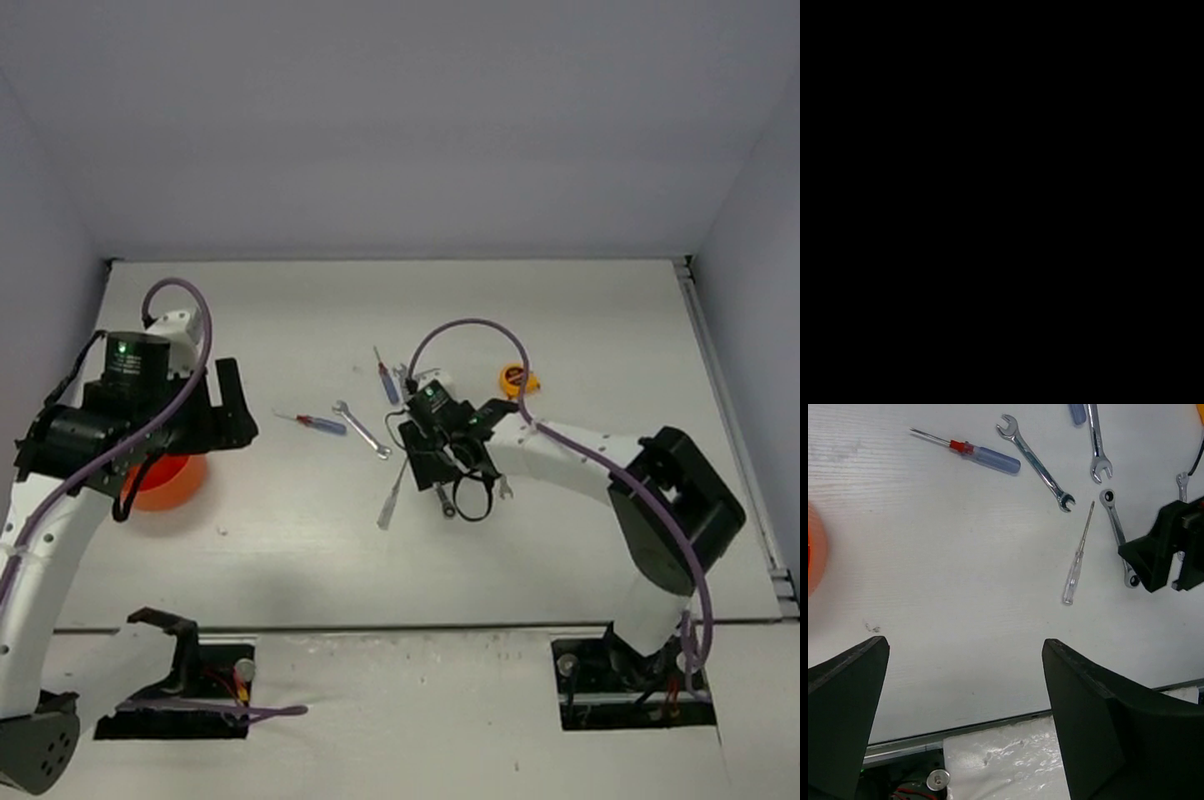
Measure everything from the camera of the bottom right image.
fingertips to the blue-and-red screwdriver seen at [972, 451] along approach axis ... 27 cm
